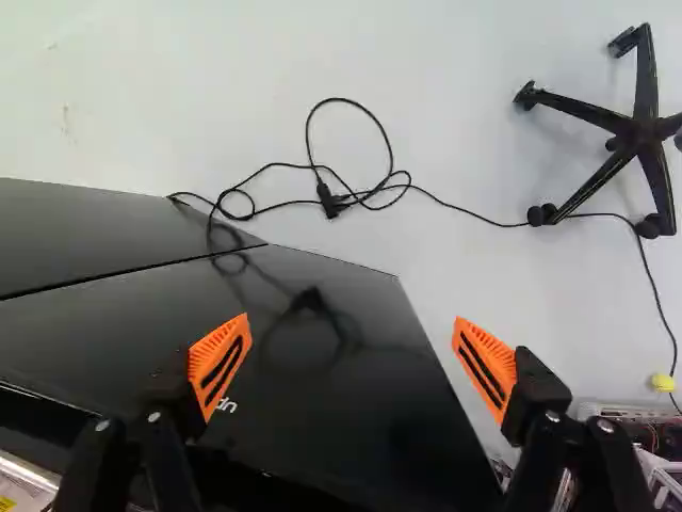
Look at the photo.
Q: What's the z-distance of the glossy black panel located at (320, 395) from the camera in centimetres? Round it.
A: About 22 centimetres.
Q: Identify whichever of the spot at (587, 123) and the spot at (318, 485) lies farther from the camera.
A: the spot at (587, 123)
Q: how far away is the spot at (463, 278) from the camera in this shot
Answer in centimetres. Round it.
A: Close to 91 centimetres.
